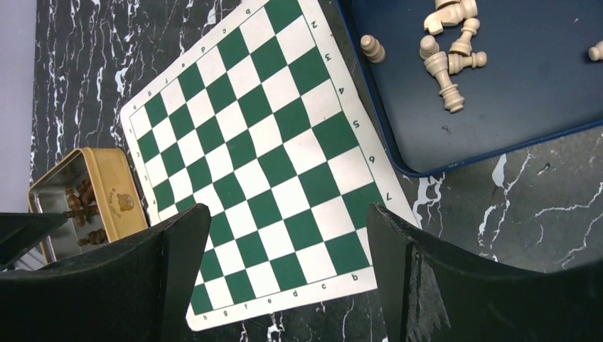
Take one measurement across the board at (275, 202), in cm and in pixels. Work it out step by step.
Actual span: about 33.4 cm
Opposite edges: (210, 30), (313, 302)
Apparent span = sqrt((313 - 210)^2 + (302 - 30)^2) = 291 px
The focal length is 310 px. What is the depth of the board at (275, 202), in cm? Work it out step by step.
Depth = focal length * actual span / apparent span = 310 * 33.4 / 291 = 35.6 cm
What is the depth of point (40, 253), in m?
0.608
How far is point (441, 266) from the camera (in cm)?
7.3
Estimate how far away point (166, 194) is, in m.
0.420
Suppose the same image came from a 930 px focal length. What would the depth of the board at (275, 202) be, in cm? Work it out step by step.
Depth = focal length * actual span / apparent span = 930 * 33.4 / 291 = 106.7 cm
